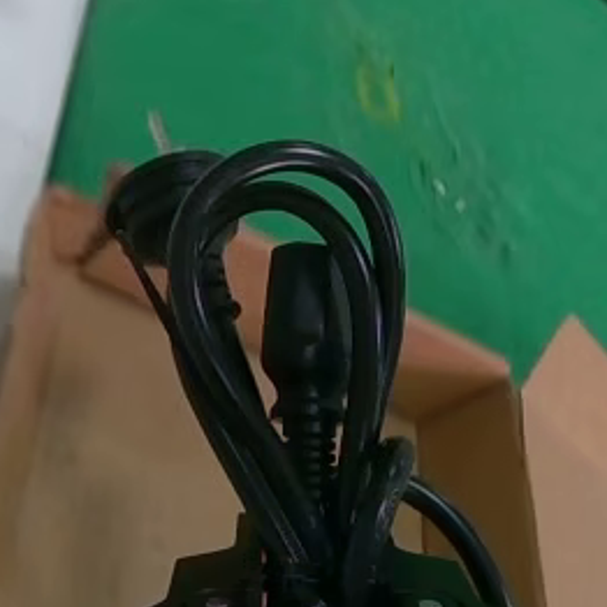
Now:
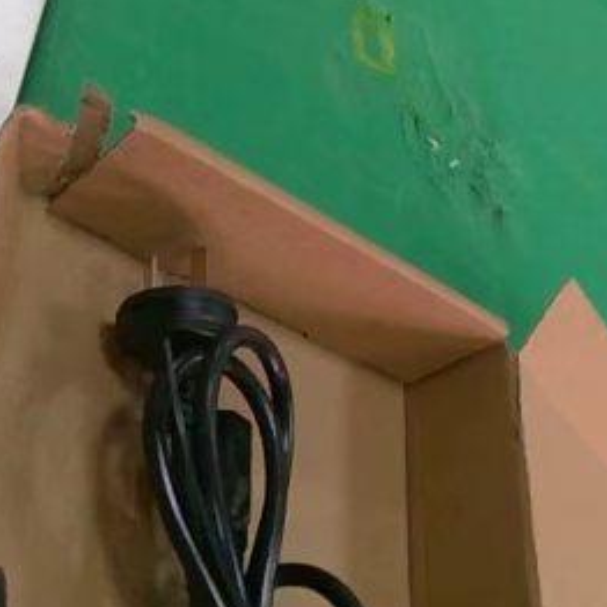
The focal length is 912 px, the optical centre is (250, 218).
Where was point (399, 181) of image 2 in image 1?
[406, 226]
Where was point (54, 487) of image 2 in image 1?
[91, 531]
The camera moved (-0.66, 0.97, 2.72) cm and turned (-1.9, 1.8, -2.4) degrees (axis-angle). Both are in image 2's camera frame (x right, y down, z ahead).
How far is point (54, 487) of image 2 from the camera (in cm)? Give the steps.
In image 1: (91, 531)
Lens distortion: small
Without the rotation = (91, 531) rotated by (1.9, -1.8, 2.4) degrees = (51, 492)
Parallax in y = 492 - 487 = 5 px, too small to triangulate
Depth by eye ≈ 25.6 cm
